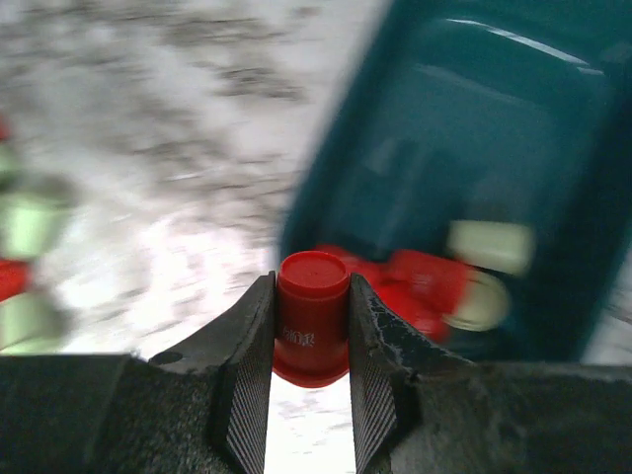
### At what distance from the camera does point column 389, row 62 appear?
0.253 metres

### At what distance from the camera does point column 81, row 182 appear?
0.286 metres

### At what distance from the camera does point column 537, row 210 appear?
0.250 metres

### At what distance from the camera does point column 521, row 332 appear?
0.235 metres

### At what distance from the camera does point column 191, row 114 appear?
0.283 metres

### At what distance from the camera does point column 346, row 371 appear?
0.133 metres

